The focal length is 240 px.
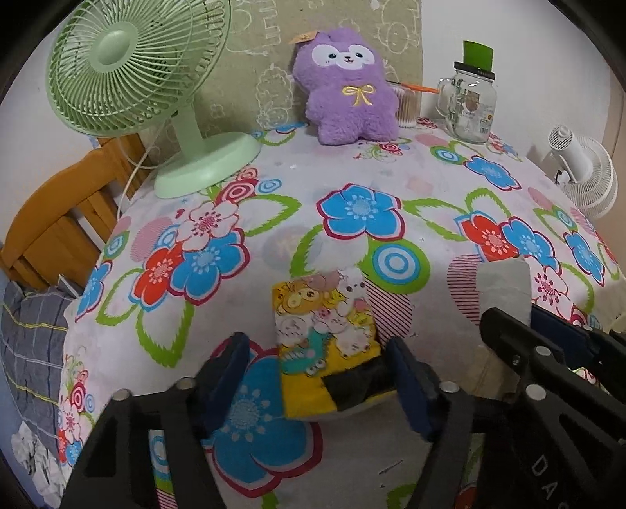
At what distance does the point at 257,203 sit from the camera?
22.5 cm

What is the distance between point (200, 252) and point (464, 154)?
36.2cm

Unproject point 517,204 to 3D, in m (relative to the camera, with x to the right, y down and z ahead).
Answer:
(0.233, -0.079, 0.196)

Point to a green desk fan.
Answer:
[137,78]

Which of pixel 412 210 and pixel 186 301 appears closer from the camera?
pixel 186 301

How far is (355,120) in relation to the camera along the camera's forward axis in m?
0.27

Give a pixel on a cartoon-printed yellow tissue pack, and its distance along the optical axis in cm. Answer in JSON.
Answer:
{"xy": [327, 345], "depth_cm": 10.8}

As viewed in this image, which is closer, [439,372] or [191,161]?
[439,372]

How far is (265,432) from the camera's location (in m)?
0.10

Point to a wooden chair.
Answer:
[59, 223]

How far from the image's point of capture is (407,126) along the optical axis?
335 millimetres

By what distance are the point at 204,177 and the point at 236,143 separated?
0.08 m

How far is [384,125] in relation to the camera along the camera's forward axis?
275mm

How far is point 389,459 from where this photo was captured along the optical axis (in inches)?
3.53

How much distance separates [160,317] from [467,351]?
0.695ft

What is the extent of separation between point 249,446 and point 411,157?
326mm

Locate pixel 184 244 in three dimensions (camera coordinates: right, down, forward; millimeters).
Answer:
(-123, -27, 201)

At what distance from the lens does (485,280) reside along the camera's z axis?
0.11m

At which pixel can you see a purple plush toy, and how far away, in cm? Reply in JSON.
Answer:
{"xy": [346, 88], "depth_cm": 24.3}

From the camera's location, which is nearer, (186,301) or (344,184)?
(186,301)

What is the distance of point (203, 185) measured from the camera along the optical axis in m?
0.26
